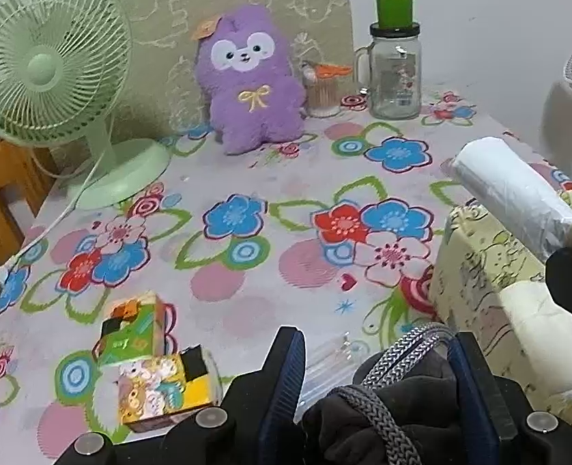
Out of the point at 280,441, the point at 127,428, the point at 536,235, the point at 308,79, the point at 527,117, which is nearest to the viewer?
the point at 280,441

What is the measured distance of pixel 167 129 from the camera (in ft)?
2.25

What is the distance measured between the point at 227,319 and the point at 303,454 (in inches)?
10.49

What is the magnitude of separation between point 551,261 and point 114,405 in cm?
31.5

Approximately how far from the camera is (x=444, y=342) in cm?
11.4

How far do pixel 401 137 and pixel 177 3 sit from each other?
1.319ft

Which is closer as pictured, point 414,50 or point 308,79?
point 414,50

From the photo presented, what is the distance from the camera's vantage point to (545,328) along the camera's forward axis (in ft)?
0.77

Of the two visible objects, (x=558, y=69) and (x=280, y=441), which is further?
(x=558, y=69)

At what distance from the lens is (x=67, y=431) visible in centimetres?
27.9

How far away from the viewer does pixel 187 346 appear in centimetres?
33.1

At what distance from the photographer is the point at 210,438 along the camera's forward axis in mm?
74

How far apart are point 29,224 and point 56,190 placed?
171mm

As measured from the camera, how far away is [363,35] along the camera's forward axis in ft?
2.10

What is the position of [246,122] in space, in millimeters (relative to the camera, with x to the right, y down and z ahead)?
(-56, -147, 556)

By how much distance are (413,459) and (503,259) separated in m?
0.23

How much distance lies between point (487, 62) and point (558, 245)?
73.5 cm

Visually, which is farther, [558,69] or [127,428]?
[558,69]

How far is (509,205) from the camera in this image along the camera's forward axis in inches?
4.91

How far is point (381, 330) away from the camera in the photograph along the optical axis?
30.8 centimetres

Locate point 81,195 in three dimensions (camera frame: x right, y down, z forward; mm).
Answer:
(-292, -50, 544)

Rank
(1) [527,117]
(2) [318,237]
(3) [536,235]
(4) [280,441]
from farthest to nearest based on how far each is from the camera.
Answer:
(1) [527,117] > (2) [318,237] > (3) [536,235] > (4) [280,441]

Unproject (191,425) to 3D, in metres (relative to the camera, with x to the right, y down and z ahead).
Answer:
(-0.021, 0.038, 0.078)
